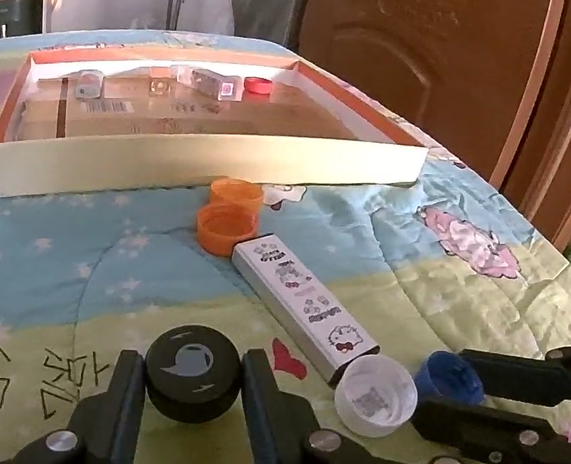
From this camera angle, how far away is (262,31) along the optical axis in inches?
63.66

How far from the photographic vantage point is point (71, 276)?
6.17 inches

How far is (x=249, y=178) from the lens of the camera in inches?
9.94

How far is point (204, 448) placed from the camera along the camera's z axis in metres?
0.12

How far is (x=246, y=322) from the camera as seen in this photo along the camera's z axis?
0.543 ft

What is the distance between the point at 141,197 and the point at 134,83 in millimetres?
191

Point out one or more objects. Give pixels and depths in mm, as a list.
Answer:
- round black lid (194, 379): 110 mm

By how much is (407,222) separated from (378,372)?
0.471 ft

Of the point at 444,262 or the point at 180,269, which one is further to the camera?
the point at 444,262

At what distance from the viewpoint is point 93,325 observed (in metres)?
0.14

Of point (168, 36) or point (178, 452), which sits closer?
point (178, 452)

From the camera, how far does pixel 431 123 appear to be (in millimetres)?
778

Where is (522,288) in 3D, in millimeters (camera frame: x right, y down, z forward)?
(164, 35, 248)

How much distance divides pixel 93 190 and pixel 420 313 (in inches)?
7.33

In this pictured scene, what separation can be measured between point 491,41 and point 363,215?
0.58 meters

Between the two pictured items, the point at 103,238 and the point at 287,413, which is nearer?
the point at 287,413

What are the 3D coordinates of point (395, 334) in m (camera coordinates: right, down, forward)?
(0.052, 0.045, 0.182)

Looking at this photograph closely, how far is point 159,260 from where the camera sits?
181 mm
